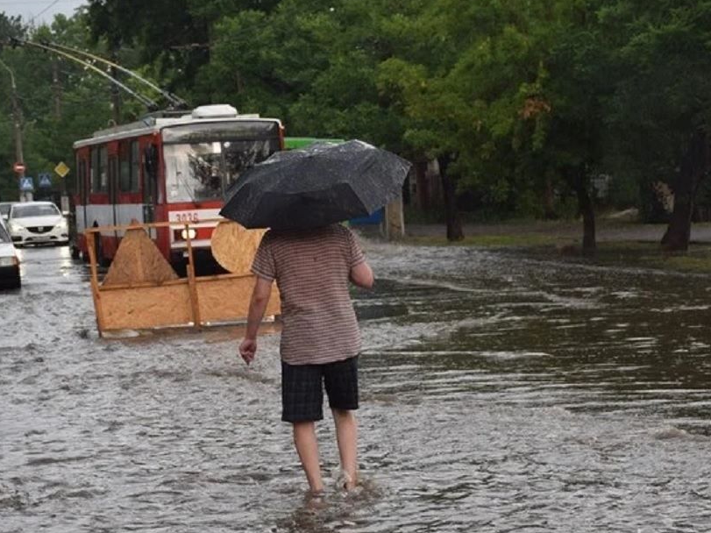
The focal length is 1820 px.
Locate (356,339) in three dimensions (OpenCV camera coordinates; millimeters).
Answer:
(5, 428, 10628)

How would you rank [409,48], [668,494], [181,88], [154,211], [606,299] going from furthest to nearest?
[181,88] → [409,48] → [154,211] → [606,299] → [668,494]

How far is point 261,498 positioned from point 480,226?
180ft

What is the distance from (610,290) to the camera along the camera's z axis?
28.5 metres

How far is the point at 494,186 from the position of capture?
176 ft

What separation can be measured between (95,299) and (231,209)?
12.9 m

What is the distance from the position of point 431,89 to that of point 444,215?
84.3 feet

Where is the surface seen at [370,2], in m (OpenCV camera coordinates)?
(0.47, -8.38, 57.63)

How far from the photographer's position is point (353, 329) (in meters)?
10.6

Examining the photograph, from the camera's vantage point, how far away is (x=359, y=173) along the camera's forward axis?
1073cm

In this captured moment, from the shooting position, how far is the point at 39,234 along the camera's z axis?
212ft

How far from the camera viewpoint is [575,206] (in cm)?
6437

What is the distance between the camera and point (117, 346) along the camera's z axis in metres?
22.3

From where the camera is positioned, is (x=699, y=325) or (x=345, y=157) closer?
(x=345, y=157)

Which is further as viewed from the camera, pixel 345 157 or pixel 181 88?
pixel 181 88

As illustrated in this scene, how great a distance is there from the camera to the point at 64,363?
20.5 m

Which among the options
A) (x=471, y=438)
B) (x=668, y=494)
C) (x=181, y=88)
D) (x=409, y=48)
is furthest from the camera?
(x=181, y=88)

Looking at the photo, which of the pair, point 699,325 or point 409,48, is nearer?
point 699,325

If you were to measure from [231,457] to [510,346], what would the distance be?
311 inches

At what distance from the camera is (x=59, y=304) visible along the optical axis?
104 feet

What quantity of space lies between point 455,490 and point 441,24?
119ft

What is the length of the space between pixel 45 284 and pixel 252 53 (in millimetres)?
26727

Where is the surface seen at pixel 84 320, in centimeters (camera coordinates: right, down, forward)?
(-407, 81, 2737)
